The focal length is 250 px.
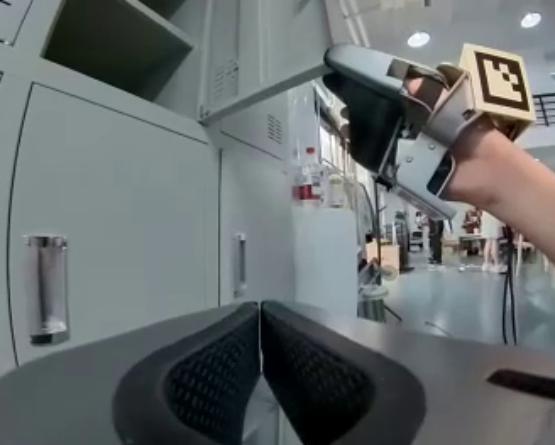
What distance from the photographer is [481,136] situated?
0.177 metres

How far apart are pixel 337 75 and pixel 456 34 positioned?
6.366 metres

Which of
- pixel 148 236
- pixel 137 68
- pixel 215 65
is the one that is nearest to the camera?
pixel 148 236

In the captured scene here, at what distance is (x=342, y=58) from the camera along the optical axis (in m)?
0.207

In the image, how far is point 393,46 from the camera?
187.34 inches

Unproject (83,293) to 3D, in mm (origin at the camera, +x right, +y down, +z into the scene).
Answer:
(-198, 80, 223)

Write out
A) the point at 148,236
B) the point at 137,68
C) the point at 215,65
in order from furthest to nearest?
the point at 137,68
the point at 215,65
the point at 148,236

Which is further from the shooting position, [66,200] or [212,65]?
[212,65]

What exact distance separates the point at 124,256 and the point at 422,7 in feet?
19.961

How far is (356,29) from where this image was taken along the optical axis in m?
4.341

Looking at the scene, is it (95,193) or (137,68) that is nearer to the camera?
(95,193)

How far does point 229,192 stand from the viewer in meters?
0.443

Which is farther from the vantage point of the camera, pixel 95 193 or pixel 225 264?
pixel 225 264

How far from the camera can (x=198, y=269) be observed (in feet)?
1.252

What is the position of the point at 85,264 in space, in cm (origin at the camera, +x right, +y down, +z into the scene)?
(-19.7, 5.0, 22.6)

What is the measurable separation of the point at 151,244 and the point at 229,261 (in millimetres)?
161

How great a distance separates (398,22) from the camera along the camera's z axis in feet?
13.330

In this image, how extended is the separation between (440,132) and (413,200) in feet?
0.201

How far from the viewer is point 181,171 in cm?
35.0

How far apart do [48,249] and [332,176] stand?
99.4cm

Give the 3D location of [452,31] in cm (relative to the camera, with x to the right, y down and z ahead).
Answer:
(378.0, -379.1, 392.0)

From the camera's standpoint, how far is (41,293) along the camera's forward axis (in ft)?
0.597

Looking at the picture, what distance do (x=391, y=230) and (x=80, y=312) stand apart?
17.732 feet
